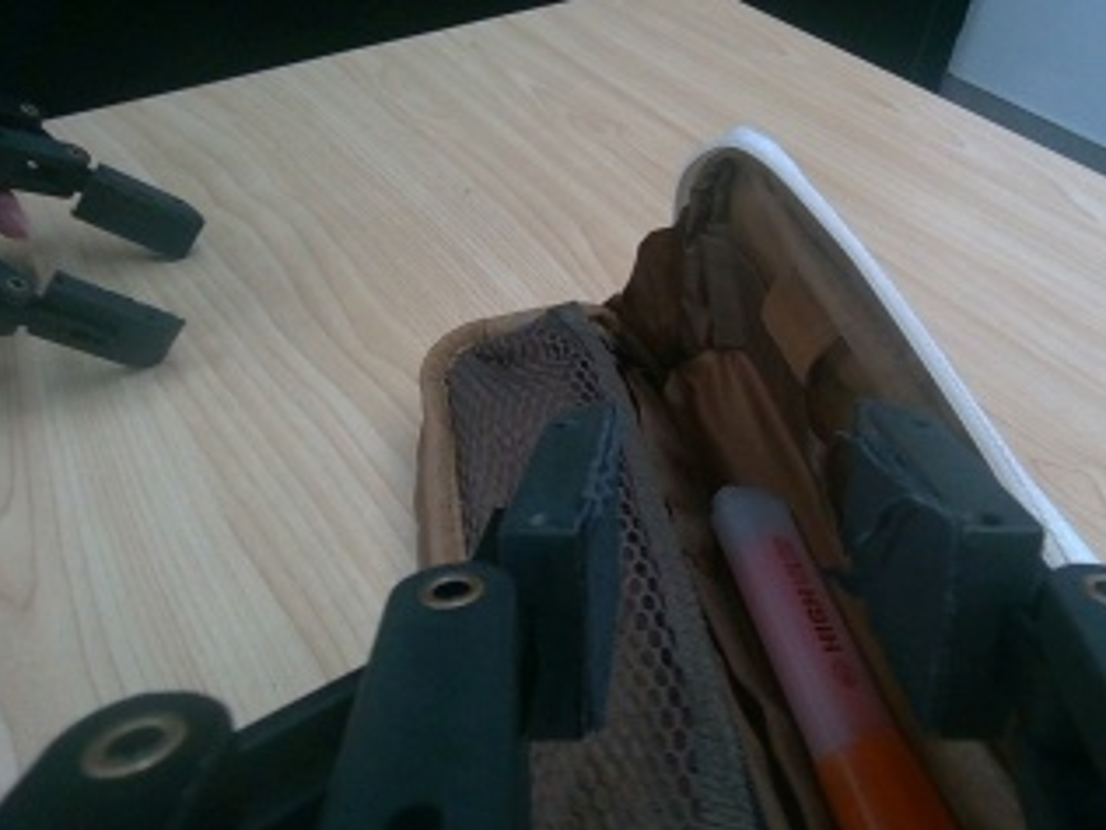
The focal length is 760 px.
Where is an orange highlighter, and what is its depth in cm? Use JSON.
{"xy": [880, 793], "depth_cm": 16.9}
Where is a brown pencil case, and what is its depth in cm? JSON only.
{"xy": [719, 400], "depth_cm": 25.0}
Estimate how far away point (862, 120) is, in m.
0.45
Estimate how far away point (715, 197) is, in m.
0.21
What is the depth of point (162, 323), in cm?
26.6
